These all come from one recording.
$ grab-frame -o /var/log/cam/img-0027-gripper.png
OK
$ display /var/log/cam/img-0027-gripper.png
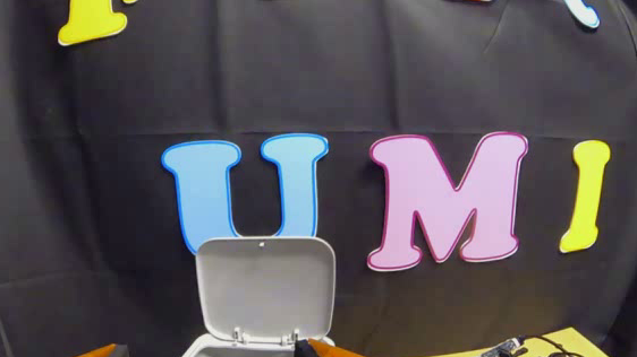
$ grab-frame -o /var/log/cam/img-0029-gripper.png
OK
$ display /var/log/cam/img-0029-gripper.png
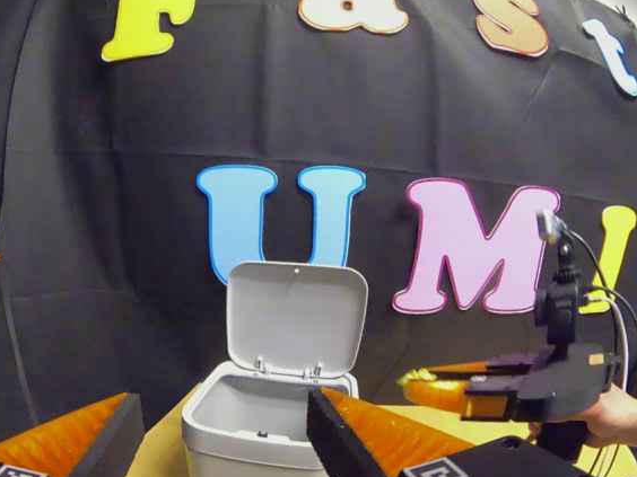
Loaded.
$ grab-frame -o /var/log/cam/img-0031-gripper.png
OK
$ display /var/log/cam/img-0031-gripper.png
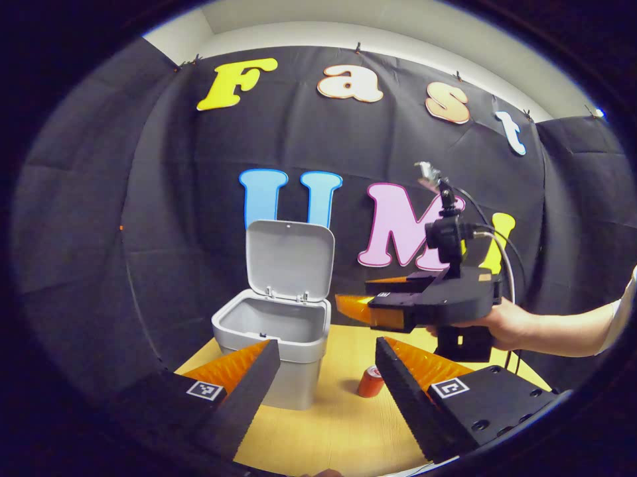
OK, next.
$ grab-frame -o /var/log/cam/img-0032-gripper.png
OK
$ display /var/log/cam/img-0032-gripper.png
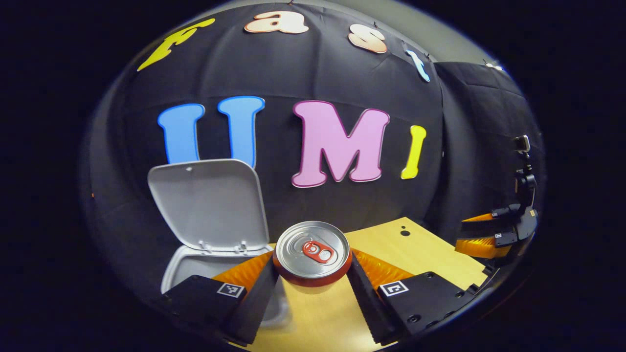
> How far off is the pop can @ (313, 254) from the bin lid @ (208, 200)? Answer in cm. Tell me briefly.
Roughly 20.5 cm.
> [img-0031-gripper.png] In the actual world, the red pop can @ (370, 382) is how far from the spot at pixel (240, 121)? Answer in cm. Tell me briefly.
101.2 cm
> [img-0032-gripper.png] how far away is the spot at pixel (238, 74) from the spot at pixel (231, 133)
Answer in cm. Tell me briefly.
The distance is about 20.9 cm.
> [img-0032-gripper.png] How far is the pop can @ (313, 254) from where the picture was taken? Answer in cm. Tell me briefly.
Its depth is about 10.1 cm.
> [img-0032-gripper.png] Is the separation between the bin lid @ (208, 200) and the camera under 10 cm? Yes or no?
no
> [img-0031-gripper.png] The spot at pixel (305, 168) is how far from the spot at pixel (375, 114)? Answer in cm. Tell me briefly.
Looks like 33.4 cm.
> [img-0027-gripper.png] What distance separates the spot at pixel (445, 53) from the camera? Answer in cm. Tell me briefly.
71.3 cm, roughly.
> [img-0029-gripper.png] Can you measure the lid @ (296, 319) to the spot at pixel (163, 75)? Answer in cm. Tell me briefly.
Approximately 67.1 cm.
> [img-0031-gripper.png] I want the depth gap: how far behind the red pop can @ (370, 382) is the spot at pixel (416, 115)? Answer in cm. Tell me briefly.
About 20.2 cm.
